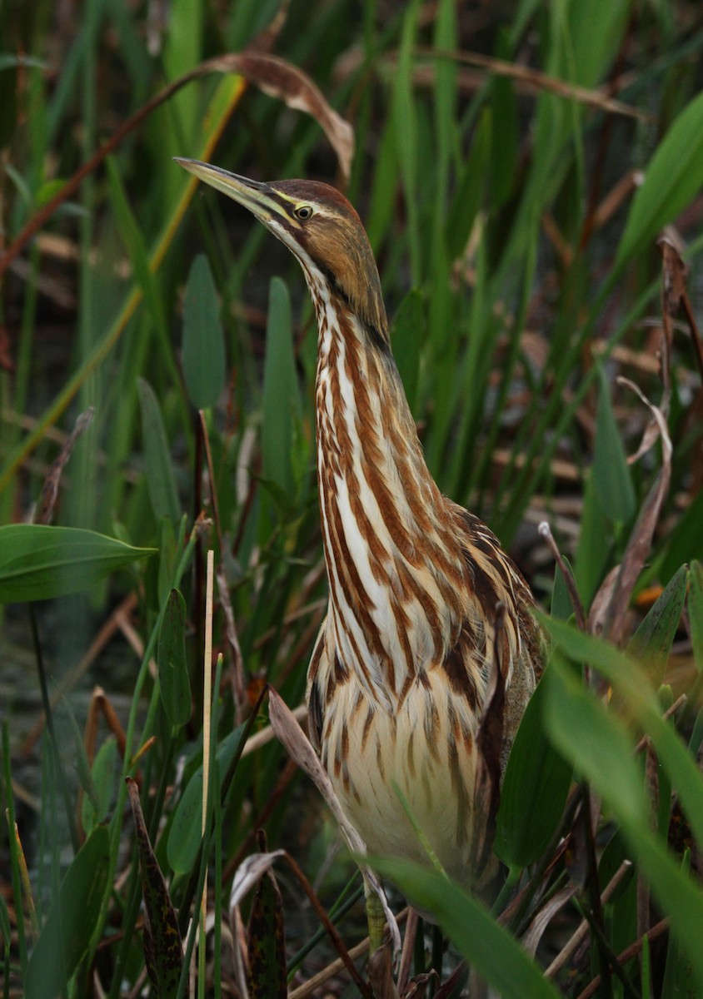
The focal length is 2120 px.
Taking its longest dimension, the broad green leaf @ (279, 391) measures about 15 cm.
Side to side, the width of the broad green leaf @ (279, 391) is about 2 cm.
